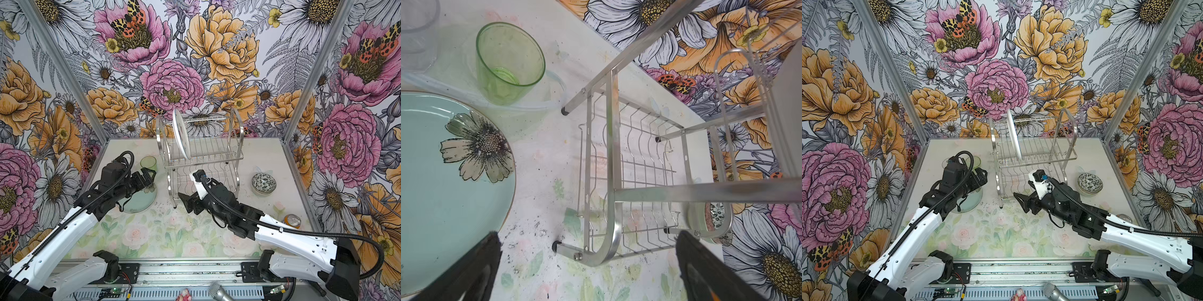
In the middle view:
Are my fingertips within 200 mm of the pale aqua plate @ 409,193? no
